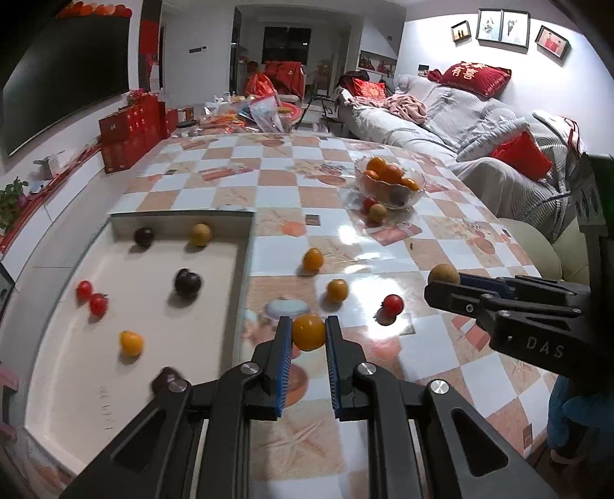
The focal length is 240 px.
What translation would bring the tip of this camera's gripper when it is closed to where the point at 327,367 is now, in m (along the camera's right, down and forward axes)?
(0.015, 0.051, 0.048)

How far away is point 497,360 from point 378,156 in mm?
504

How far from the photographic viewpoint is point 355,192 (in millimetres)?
383

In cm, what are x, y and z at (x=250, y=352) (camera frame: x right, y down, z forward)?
(-4.8, 7.4, 18.0)

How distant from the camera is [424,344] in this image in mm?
199

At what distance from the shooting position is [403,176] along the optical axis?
1.222 ft

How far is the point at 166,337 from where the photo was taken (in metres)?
0.169

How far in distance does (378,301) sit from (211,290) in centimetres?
16.6

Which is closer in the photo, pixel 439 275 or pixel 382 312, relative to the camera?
pixel 439 275

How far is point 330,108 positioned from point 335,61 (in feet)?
8.526

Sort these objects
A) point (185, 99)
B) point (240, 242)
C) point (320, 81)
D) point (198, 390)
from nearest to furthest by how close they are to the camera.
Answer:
point (198, 390) < point (240, 242) < point (185, 99) < point (320, 81)

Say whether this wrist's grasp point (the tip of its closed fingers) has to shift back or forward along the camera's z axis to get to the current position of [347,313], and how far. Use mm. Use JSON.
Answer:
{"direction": "forward", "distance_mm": 87}

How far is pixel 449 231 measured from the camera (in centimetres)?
34.1

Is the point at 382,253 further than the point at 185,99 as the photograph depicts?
No

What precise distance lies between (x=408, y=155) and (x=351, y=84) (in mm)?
2404

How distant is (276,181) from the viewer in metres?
0.379

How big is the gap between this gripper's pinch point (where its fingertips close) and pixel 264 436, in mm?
95

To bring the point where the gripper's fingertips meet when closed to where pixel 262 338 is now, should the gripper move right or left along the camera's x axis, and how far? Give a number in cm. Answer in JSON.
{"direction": "left", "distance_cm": 4.0}

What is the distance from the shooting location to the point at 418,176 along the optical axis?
14.39 inches

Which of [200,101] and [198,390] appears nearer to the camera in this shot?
[198,390]

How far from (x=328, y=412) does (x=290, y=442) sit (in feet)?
0.122

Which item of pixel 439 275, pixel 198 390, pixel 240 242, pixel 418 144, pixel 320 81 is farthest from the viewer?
pixel 320 81

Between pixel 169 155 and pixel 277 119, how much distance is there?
593 mm

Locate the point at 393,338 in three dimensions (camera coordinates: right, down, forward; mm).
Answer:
(79, 71, 202)

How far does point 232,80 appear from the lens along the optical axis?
11.590 feet

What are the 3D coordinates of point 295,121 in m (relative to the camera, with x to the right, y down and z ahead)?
(-0.082, -0.822, 1.205)

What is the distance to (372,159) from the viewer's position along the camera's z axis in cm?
37.7
